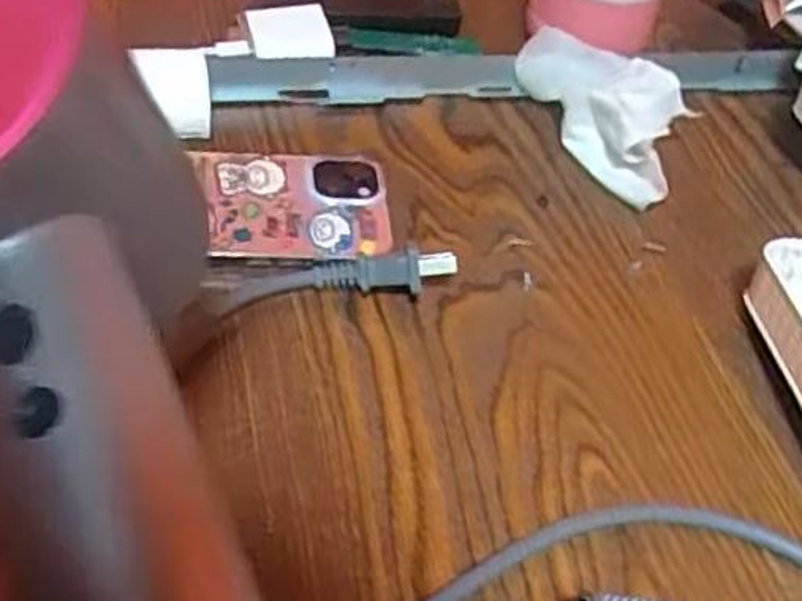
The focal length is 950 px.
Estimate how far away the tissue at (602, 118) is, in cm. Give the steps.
Edge pixels: (515, 56), (689, 115)
Real span ~ 8.9 cm
Span in the image = sqrt((689 - 515)**2 + (115 - 56)**2) = 184 px
Distance = focal length * real span / span in the image = 950 * 8.9 / 184 = 46.0 cm
